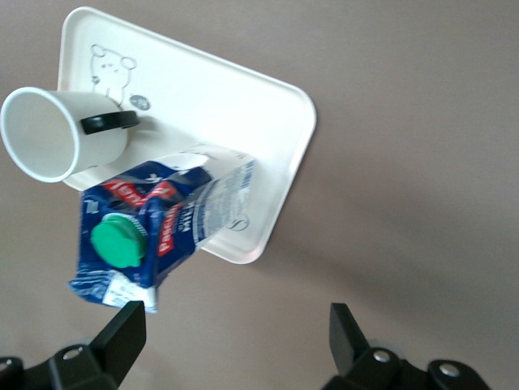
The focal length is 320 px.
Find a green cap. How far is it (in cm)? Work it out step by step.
Location: (117, 240)
Edge pixels: (91, 231), (145, 251)
Apparent size = √((145 − 91)² + (251 − 231)²) = 58 px
Physical size ≈ 3.6 cm
Depth = focal length × physical size / apparent size = 320 × 3.6 / 58 = 19.9 cm
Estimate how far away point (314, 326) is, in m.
0.404
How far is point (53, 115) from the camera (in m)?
0.363
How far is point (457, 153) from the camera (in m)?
0.304
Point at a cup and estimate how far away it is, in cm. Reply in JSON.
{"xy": [58, 133], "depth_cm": 37.7}
